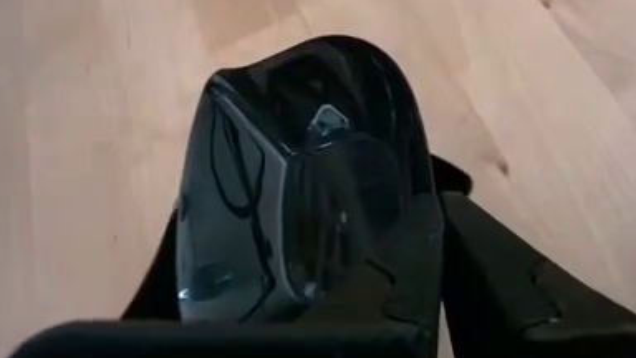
The dish at pixel (305, 189) appears at a camera distance of 5.2 inches.
With the gripper as reference, the dish at pixel (305, 189) sits to the left.
